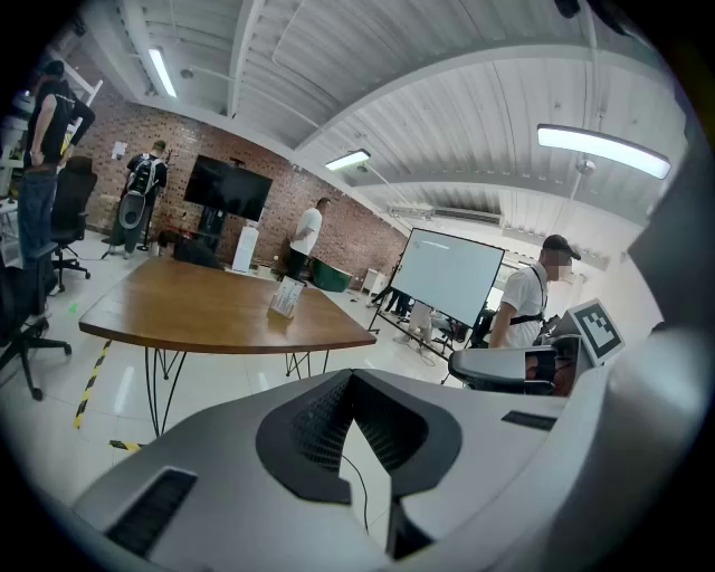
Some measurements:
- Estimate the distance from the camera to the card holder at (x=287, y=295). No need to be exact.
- About 0.7 m.
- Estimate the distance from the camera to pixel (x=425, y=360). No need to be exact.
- About 2.4 m.
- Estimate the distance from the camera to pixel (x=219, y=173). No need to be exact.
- About 1.8 m.
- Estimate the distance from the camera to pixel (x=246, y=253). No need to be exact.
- About 2.8 m.
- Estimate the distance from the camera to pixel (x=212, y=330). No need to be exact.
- About 0.4 m.
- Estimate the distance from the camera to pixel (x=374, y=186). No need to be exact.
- About 3.6 m.
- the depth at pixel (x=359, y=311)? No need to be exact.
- Looks like 3.6 m.
